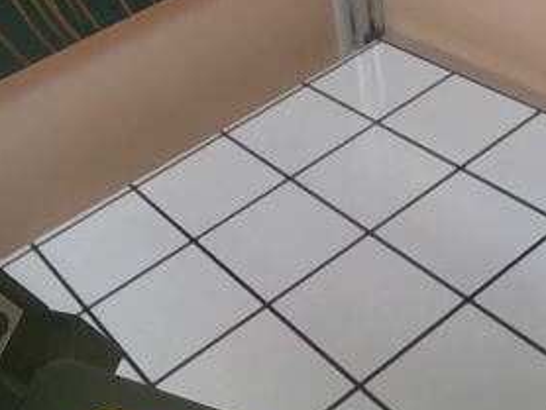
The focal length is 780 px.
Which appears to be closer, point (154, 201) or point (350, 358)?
point (350, 358)

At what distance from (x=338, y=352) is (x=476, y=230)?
0.482 ft

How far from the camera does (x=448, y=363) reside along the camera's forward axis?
491mm

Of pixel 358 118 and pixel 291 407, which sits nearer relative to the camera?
pixel 291 407

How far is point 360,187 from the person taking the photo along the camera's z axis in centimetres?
63.8

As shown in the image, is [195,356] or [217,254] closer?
[195,356]

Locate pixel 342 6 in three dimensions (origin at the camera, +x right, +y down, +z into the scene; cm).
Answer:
(7.4, -20.9, 83.5)

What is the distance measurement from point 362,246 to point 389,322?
7.9 centimetres

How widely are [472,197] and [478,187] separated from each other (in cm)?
1.3

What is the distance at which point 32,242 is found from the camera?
0.665 meters

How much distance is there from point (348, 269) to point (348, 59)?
0.292 meters

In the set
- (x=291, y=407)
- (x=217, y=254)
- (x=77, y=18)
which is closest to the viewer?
(x=291, y=407)

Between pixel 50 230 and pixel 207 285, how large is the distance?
0.172 metres

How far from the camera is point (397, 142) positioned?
0.674 m

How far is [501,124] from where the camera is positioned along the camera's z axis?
665 millimetres

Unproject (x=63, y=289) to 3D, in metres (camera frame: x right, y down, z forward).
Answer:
(-0.165, 0.067, 0.612)

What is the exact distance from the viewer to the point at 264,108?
2.458 feet

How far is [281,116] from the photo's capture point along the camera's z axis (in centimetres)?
73.5

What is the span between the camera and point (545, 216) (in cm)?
57.4

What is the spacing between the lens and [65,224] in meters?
0.672

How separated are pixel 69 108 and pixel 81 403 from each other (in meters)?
0.604

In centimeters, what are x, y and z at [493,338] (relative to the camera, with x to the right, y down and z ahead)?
(14.4, 8.7, 49.9)

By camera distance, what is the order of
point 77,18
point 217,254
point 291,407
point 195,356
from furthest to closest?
point 77,18, point 217,254, point 195,356, point 291,407
